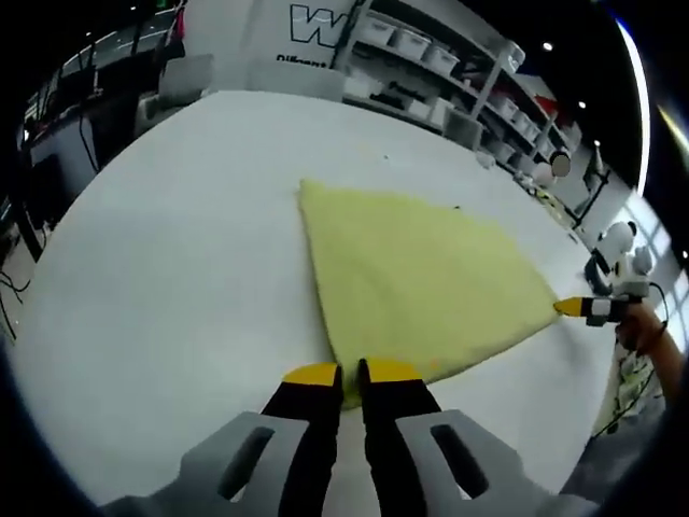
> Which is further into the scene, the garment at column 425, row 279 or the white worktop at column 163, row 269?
The garment
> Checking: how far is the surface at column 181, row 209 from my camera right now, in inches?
7 in
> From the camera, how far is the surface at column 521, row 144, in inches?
100 in
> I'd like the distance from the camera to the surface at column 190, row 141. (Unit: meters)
0.26 m
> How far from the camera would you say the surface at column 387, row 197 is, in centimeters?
26 cm
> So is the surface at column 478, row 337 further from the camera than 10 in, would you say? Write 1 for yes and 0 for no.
0
